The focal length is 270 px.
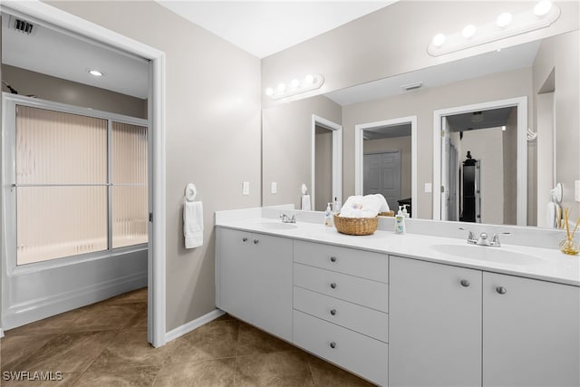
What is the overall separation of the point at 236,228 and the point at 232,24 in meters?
1.60

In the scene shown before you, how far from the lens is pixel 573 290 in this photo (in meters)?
0.92

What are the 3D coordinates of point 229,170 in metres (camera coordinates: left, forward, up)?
(0.53, 2.36, 0.20)

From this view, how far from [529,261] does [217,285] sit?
6.81ft

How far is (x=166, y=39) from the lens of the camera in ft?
6.26

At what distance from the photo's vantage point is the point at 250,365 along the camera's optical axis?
1.70 m

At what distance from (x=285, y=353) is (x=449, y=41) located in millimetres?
2268

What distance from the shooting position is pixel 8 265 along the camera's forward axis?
216 cm

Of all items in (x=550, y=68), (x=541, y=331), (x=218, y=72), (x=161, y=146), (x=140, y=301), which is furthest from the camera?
(x=140, y=301)

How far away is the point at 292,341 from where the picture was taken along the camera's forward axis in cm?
172

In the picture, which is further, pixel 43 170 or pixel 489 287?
pixel 43 170

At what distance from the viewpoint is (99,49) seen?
230cm

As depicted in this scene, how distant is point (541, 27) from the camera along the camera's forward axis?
138 centimetres

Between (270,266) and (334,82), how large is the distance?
1.51 m

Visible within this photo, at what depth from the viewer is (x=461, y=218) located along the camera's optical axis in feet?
5.32

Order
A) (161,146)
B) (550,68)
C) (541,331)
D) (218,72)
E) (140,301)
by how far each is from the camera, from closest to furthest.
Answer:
(541,331) < (550,68) < (161,146) < (218,72) < (140,301)

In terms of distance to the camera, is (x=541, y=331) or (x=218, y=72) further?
(x=218, y=72)

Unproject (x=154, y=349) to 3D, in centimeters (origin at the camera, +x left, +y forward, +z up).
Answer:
(95, 187, -109)

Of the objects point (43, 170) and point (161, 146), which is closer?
point (161, 146)

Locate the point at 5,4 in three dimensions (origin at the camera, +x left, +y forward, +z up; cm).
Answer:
(137, 129, 91)

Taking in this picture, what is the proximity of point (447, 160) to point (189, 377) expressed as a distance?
6.81 ft

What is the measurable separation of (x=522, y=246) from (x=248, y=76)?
7.91 feet

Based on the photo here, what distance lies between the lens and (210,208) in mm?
2223
